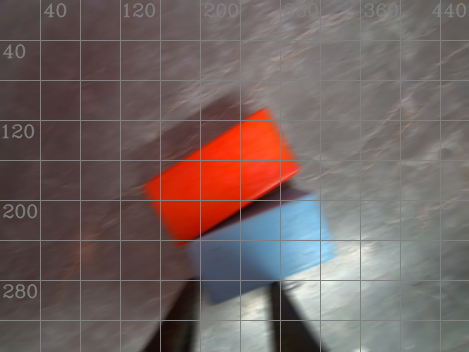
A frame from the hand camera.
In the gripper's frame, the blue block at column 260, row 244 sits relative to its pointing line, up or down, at 1 inch up.
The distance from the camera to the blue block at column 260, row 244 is 3 inches.
